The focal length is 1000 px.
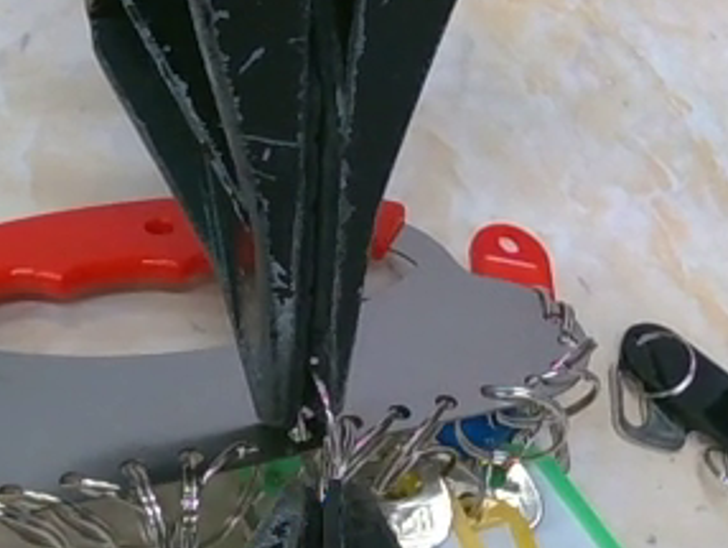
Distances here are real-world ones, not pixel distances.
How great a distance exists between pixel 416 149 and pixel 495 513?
0.109 metres

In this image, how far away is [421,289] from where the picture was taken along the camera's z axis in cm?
21.6

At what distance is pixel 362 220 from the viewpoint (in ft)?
0.503

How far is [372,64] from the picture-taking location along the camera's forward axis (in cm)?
14.0

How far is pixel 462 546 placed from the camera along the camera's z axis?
20.2 centimetres

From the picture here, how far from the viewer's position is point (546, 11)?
1.083 feet

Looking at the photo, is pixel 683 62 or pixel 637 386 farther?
pixel 683 62

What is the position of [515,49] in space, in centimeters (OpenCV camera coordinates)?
(4.6, -6.8, 31.4)

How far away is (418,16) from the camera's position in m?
0.138

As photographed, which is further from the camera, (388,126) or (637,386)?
(637,386)

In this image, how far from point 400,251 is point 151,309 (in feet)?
0.186

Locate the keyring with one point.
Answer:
[26,378]

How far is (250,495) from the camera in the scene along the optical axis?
0.559 feet

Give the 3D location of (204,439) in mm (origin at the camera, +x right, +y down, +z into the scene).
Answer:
(-27, 28, 165)

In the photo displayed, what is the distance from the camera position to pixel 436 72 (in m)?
0.297

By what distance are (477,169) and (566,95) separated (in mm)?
49

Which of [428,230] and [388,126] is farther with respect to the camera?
[428,230]

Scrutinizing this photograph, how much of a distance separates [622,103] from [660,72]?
0.025 m
